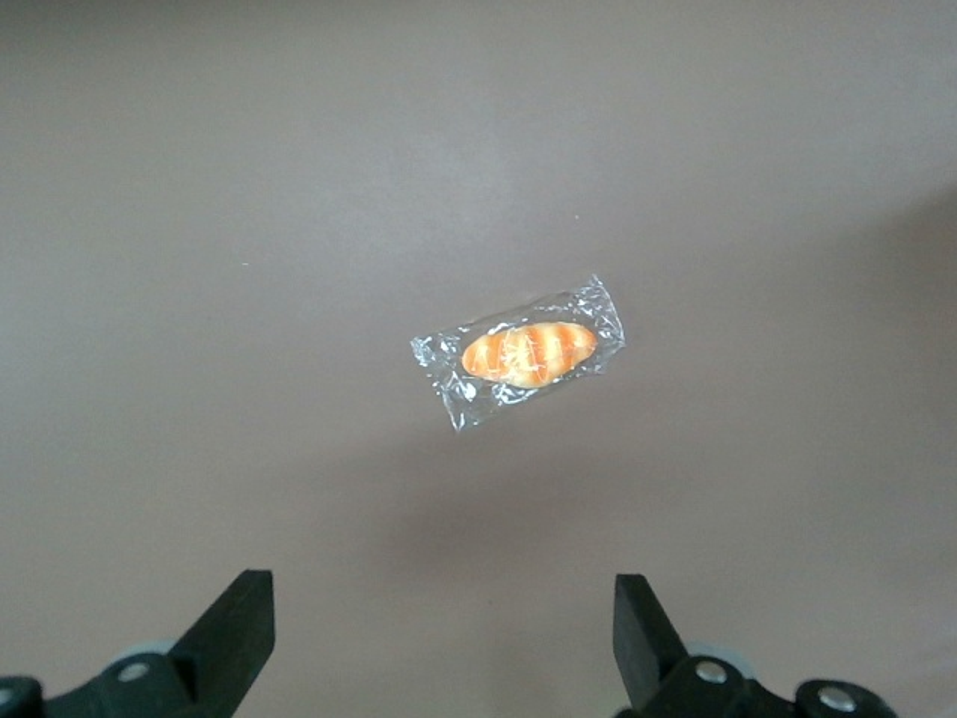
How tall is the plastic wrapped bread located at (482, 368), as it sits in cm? about 3cm
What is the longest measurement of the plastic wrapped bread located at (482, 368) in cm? about 20cm
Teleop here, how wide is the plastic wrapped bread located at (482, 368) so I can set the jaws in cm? about 9cm
